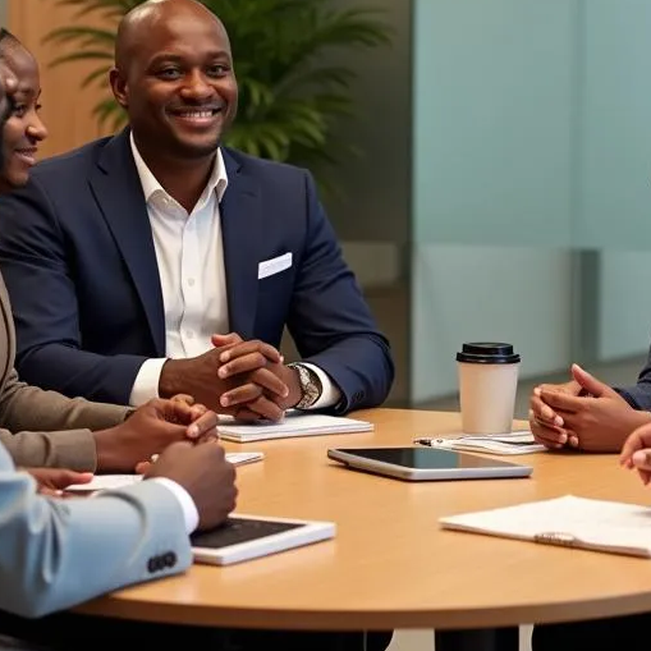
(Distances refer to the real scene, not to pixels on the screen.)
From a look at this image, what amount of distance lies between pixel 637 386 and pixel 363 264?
5.45m

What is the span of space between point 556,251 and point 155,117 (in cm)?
530

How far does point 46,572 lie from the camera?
2.30m

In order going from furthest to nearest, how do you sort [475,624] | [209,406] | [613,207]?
[613,207] > [209,406] > [475,624]

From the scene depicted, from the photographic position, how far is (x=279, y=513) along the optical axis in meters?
2.84

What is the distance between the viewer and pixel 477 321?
9.28m

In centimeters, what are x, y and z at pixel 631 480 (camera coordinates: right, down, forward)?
(44, 22, 310)

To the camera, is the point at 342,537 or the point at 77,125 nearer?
the point at 342,537

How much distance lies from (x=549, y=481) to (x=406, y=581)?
27.8 inches

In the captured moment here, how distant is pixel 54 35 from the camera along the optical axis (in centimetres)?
897

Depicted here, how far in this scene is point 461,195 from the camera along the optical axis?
29.9ft

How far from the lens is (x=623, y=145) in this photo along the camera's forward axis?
8.95 metres

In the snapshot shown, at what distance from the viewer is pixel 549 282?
9.19 meters

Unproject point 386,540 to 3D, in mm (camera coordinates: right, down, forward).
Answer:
(76, 263, 2659)

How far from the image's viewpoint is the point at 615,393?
347 centimetres

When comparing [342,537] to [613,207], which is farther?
[613,207]

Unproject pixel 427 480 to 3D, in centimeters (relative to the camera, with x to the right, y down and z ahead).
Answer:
(15, 22, 308)

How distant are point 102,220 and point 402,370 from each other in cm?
532

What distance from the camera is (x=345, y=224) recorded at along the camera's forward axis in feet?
30.1

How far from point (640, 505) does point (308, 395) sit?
100cm

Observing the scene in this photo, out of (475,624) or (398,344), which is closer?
(475,624)

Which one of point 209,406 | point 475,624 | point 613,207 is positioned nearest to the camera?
point 475,624

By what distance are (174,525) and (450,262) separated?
677 centimetres
